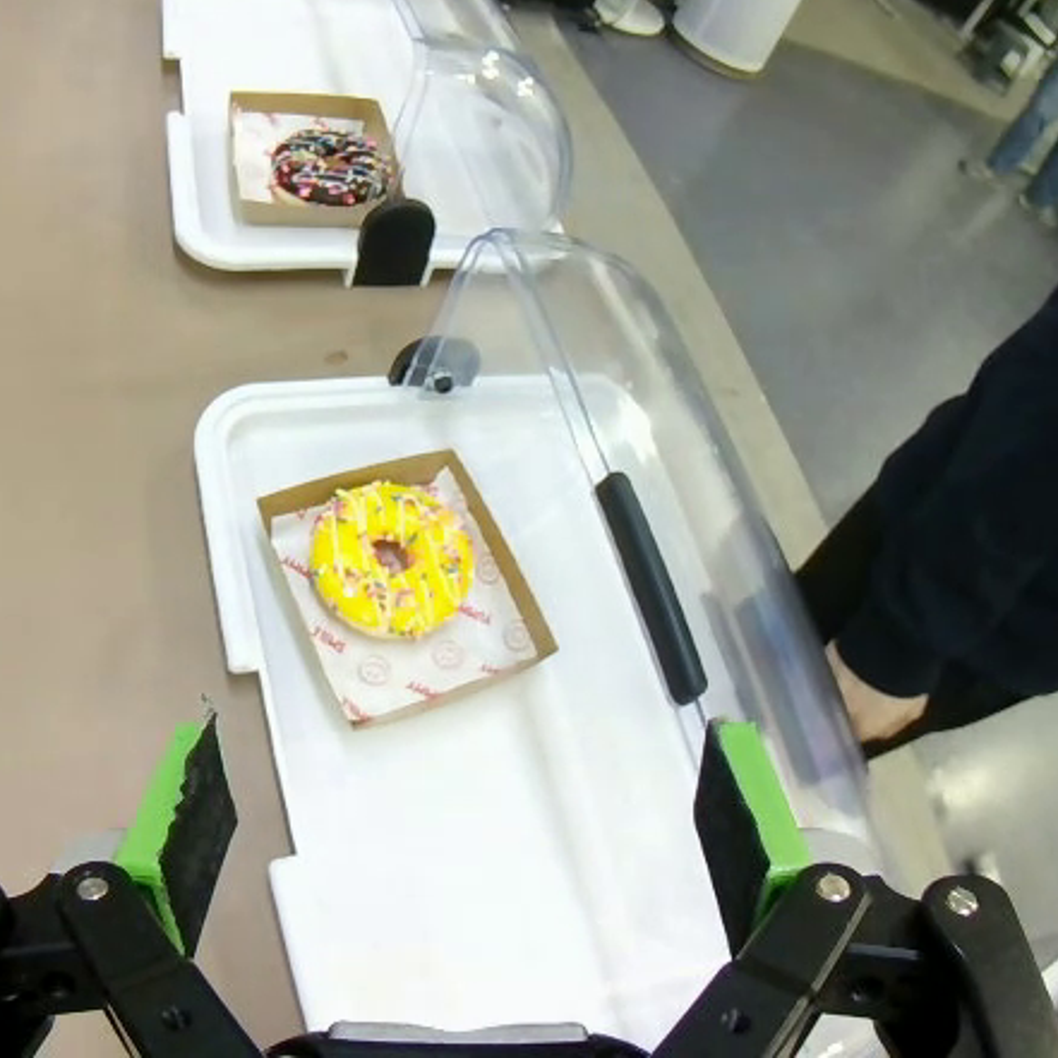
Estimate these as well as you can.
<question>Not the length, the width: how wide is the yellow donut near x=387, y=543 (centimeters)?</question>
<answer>About 9.2 cm across.</answer>
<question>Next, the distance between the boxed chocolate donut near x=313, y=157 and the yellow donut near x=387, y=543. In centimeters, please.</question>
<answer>32.7 cm or so.</answer>
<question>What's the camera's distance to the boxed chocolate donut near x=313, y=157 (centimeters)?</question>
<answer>That's 62.7 cm.</answer>
